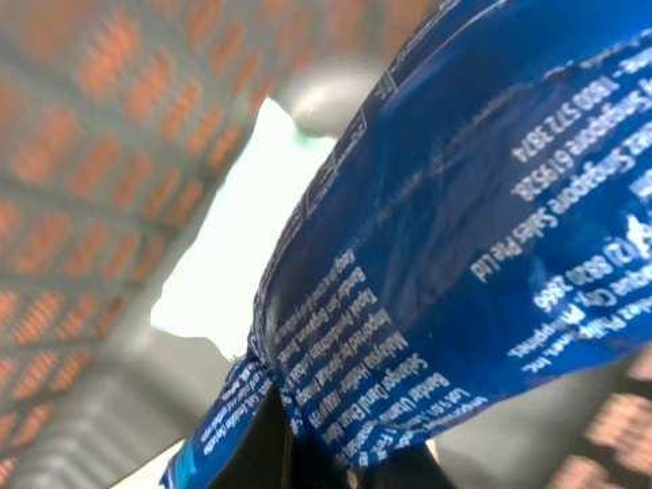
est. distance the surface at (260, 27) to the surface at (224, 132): 52 millimeters
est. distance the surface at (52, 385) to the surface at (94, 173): 127 millimeters
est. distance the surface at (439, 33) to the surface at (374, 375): 56 millimeters
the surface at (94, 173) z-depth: 166 millimeters
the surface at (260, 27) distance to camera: 196 millimeters
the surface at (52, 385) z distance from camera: 225 millimeters
